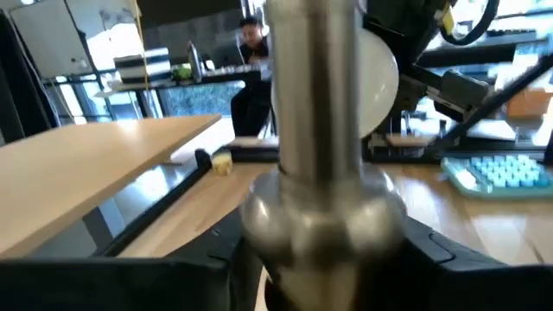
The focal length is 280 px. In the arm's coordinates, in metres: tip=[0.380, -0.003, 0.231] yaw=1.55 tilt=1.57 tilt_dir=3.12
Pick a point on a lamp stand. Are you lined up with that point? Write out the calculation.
Lamp stand: pixel (321, 180)
Going straight down, the gripper lands: below the picture
Gap right in the picture ≈ 0.003 m
Gap up in the picture ≈ -0.039 m, after correcting for the viewing angle (in raw pixels, the point is above the landing spot)
Picture right, in the arm's axes = (cos(yaw), sin(yaw)) = (cos(1.55), sin(1.55)) = (0.021, 1.000)
Picture up, in the arm's axes = (-sin(yaw), cos(yaw)) = (-1.000, 0.021)
Move = gap right × picture right + gap up × picture up = 0.003 × (0.021, 1.000) + (-0.039) × (-1.000, 0.021) = (0.039, 0.002) m
Goal = tip + move = (0.380, -0.003) + (0.039, 0.002) = (0.419, -0.001) m
Distance to move = √(0.039² + 0.002²) = 0.039 m
Lined up (within 0.02 m)? 0.039 ≥ 0.02, so no
